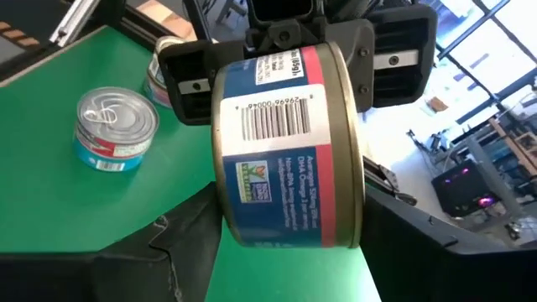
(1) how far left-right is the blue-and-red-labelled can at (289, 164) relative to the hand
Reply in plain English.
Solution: For the blue-and-red-labelled can at (289, 164): 4 millimetres to the left.
